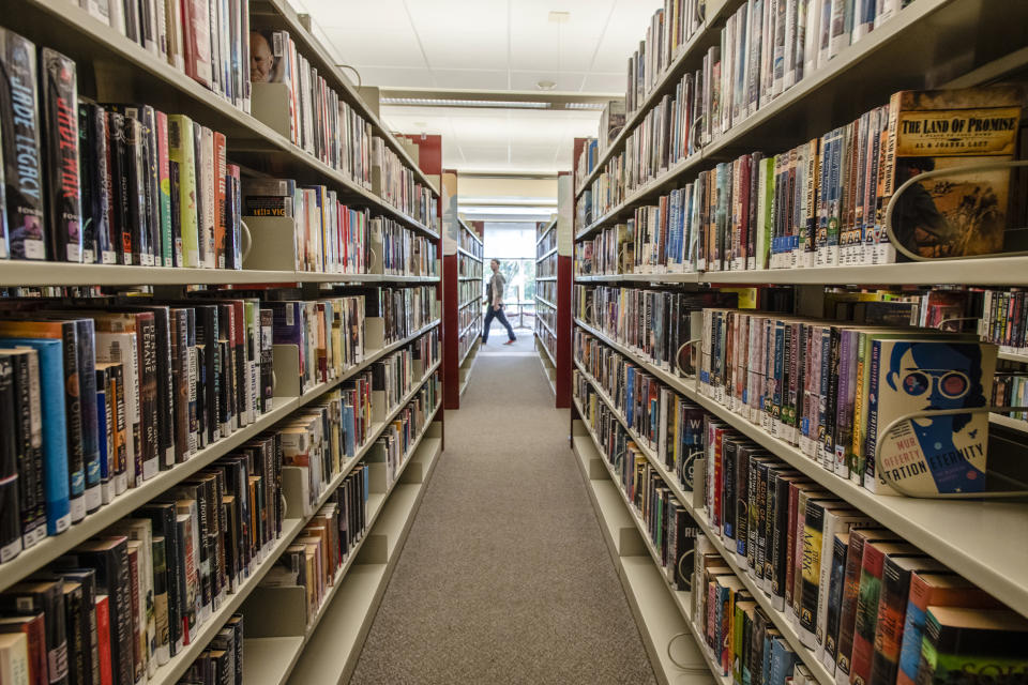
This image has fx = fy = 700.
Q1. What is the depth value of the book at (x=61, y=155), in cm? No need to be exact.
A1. roughly 81 centimeters

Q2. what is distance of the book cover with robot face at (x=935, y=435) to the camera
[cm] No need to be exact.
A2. roughly 89 centimeters

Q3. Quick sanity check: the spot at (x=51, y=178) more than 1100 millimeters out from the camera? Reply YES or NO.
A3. NO

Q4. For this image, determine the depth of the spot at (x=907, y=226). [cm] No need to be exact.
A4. roughly 87 centimeters

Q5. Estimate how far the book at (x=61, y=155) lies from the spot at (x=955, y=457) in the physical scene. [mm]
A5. roughly 1153 millimeters

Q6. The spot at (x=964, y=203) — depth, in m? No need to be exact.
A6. roughly 0.86 meters

